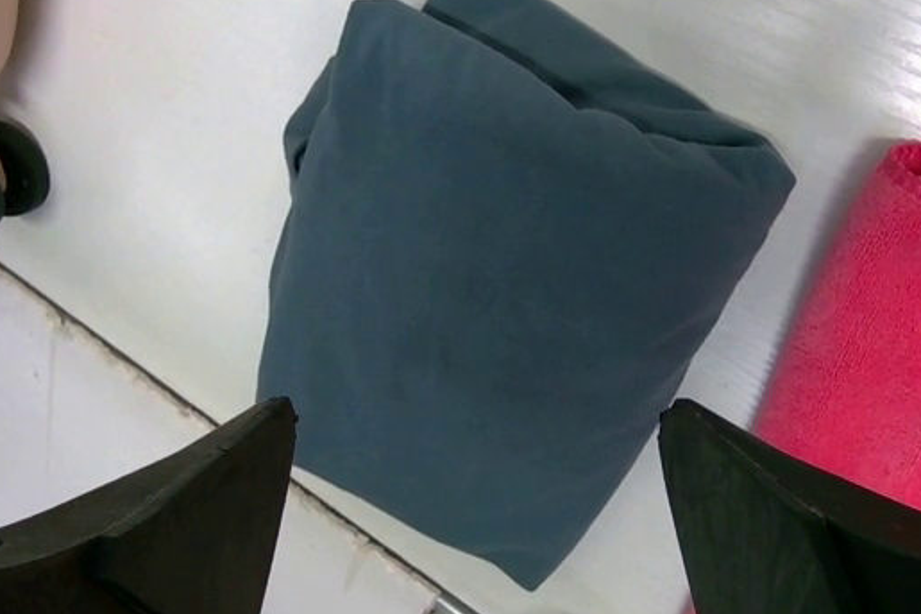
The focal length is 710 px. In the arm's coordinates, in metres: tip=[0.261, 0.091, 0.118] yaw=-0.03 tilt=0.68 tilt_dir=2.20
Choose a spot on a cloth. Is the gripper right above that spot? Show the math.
Cloth: at (512, 285)
Where the gripper would land: (606, 291)
Gap right in the image ≈ -0.031 m
Gap up in the image ≈ -0.001 m
Image right, in the arm's axes = (cos(yaw), sin(yaw)) = (cos(-0.03), sin(-0.03)) = (1.000, -0.030)
Image up, in the arm's axes = (-sin(yaw), cos(yaw)) = (0.030, 1.000)
Move = gap right * image right + gap up * image up = -0.031 * (1.000, -0.030) + (-0.001) * (0.030, 1.000) = (-0.031, 0.000) m
Goal = tip + move = (0.261, 0.091) + (-0.031, 0.000) = (0.230, 0.091) m
Length of the move = sqrt((-0.031)^2 + 0.000^2) = 0.031 m
Lined up (within 0.02 m)? 0.031 >= 0.02, so no
